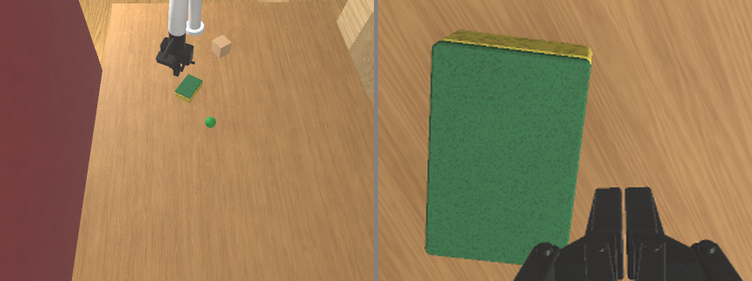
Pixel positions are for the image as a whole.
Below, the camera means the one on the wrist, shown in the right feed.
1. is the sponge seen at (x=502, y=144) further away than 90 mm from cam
yes
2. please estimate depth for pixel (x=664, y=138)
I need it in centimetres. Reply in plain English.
Pixel (x=664, y=138) is at a depth of 24.3 cm.
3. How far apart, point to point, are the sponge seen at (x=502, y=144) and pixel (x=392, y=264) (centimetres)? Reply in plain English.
distance from the sponge seen at (x=502, y=144) to pixel (x=392, y=264) is roughly 11.8 cm
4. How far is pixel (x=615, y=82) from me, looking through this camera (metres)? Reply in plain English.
Measured from the camera, pixel (x=615, y=82) is 0.233 m away.
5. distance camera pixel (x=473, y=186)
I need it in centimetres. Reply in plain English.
The z-distance from the camera to pixel (x=473, y=186) is 22.1 cm.
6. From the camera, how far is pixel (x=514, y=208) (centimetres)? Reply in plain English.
The distance between the lens and pixel (x=514, y=208) is 22.4 cm.
